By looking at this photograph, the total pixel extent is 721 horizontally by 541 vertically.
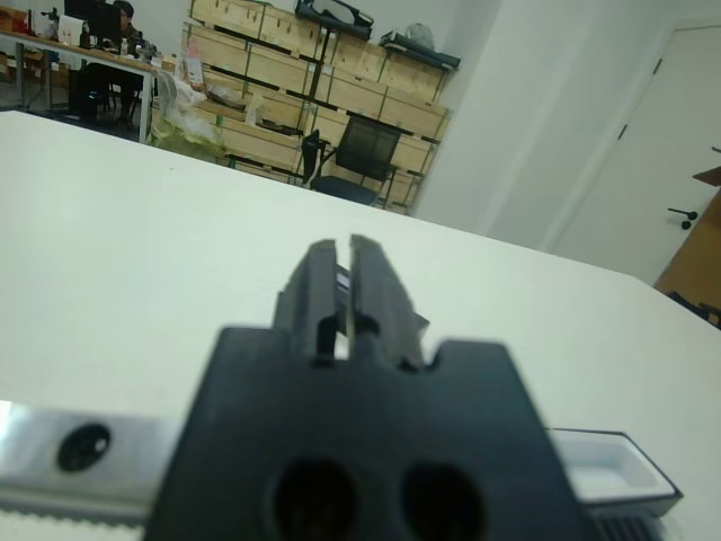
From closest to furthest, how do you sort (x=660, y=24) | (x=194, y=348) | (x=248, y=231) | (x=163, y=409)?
(x=163, y=409) < (x=194, y=348) < (x=248, y=231) < (x=660, y=24)

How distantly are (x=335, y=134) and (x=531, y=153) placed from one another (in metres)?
1.58

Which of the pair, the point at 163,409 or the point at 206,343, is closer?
the point at 163,409

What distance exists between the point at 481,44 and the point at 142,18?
340.6 cm

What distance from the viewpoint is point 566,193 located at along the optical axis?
2.75 metres

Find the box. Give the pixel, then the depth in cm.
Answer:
[614, 468], 21.3 cm

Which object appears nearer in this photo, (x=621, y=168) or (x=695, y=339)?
(x=695, y=339)

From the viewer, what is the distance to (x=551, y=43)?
2360 mm

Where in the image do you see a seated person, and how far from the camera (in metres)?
[128, 27], 3.357 metres

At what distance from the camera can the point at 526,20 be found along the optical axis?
2322 mm

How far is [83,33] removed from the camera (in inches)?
101.14

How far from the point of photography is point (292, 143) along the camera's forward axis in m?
2.61

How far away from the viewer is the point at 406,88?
113.89 inches

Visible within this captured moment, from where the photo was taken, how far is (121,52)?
327.0 centimetres

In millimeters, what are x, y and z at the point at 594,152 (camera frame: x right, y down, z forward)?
(2002, -942, 2606)

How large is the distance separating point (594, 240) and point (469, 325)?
284.2 cm

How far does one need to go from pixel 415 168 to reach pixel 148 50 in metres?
2.82

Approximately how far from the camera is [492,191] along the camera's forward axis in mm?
2817

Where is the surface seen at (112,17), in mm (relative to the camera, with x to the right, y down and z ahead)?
(-2072, -2309, 2942)
